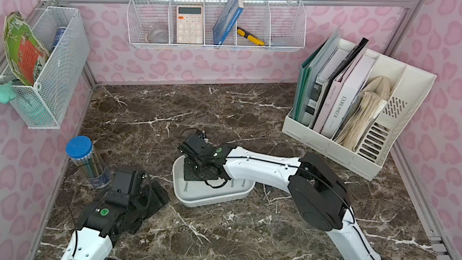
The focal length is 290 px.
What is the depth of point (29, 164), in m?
0.885
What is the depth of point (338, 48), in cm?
98.3
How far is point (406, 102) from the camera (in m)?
0.982
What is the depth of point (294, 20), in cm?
102.5
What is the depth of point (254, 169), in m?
0.619
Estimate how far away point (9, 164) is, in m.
0.792
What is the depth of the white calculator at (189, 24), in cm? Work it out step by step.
Actual size: about 12.7 cm
Endpoints: (189, 5), (189, 44)
Size in the image = 44 - 5 = 39 px
Depth = focal length * actual size / size in the image = 290 * 12.7 / 39 = 94.4 cm
